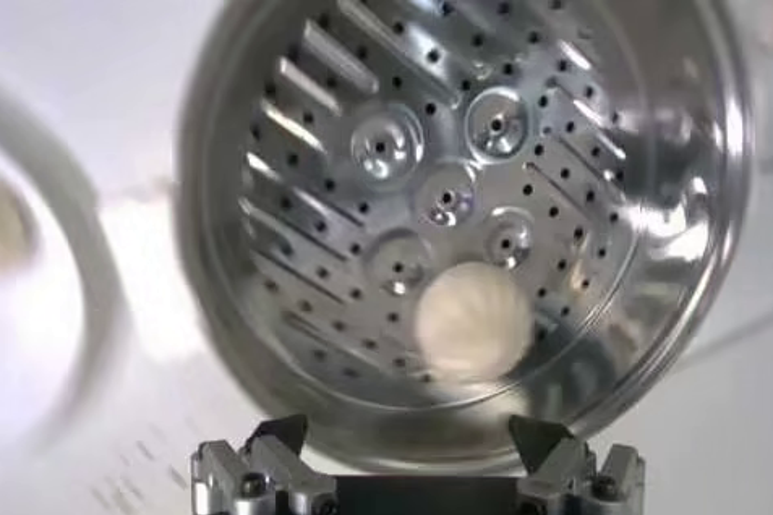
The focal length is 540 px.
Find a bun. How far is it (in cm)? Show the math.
Position in the image: (472, 319)
Endpoints: (474, 261), (474, 381)
Span in pixels = 381 - 261 = 120 px
True span ≈ 7.5 cm
Depth = focal length × true span / span in pixels = 540 × 7.5 / 120 = 33.8 cm
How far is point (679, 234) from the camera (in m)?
0.332
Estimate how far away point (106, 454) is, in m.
0.479
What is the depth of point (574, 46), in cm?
31.3
